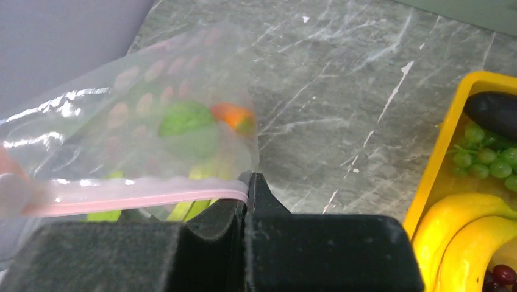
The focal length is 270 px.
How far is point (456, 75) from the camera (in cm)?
35.6
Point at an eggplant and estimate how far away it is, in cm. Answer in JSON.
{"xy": [491, 106], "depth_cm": 28.5}
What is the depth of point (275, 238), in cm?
3.2
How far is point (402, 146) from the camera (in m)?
0.367
